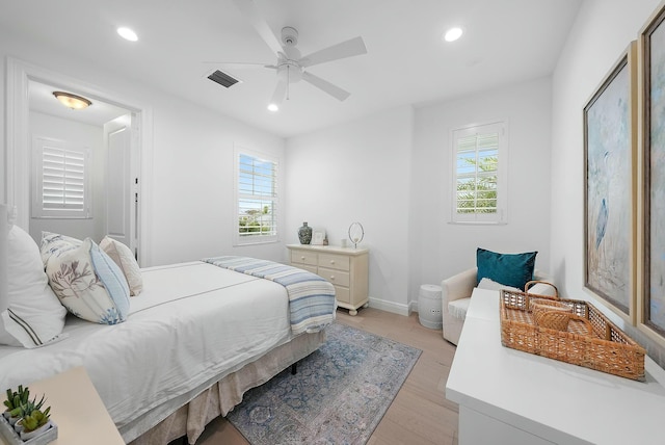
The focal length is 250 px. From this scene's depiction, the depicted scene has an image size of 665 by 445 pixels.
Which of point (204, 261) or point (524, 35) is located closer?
point (524, 35)

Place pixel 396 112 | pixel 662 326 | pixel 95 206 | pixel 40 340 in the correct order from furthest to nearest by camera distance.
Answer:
pixel 95 206, pixel 396 112, pixel 40 340, pixel 662 326

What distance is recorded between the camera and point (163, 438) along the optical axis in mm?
1202

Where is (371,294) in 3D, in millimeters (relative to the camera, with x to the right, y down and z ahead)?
(535, 991, 3424)

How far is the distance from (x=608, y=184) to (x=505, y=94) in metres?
2.09

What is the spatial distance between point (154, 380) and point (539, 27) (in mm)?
3239

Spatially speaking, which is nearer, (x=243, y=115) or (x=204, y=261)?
(x=204, y=261)

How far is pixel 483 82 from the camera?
260cm

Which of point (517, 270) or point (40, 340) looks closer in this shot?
point (40, 340)

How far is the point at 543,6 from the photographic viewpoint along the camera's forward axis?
1650 millimetres

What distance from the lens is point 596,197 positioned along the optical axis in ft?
3.99

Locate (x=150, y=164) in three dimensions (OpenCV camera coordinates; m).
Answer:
(-1.98, -0.63, 2.71)

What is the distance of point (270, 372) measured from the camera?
5.61 ft

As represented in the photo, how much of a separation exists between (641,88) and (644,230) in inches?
18.4

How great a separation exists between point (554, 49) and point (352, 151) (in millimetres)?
2220

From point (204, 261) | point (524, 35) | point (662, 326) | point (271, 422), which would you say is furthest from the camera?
point (204, 261)

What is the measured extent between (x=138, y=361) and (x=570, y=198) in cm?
273

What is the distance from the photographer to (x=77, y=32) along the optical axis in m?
1.94

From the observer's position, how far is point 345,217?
12.1ft

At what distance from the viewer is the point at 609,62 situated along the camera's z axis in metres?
1.21

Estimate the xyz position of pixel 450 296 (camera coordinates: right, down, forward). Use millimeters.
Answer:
(1110, 699, 2348)

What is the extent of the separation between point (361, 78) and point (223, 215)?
2.45m

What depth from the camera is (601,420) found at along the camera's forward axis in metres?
0.58
